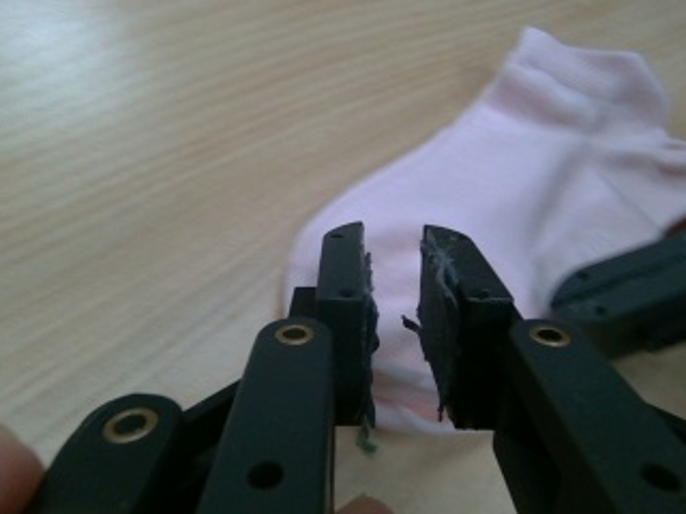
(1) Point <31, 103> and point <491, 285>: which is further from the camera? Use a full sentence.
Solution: Comparing point <491, 285> and point <31, 103>, the more distant object is point <31, 103>.
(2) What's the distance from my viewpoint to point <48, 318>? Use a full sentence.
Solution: The image puts point <48, 318> at a depth of 0.107 m.
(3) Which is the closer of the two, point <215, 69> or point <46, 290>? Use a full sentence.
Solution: When point <215, 69> and point <46, 290> are compared by distance to the camera, the closer is point <46, 290>.
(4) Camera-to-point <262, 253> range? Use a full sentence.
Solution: Relative to the camera, point <262, 253> sits at a depth of 0.130 m.
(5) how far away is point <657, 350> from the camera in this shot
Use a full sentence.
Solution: The depth of point <657, 350> is 0.115 m.
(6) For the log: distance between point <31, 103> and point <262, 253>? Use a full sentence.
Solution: The distance from point <31, 103> to point <262, 253> is 0.084 m.
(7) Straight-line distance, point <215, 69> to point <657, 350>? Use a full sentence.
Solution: The straight-line distance between point <215, 69> and point <657, 350> is 0.160 m.
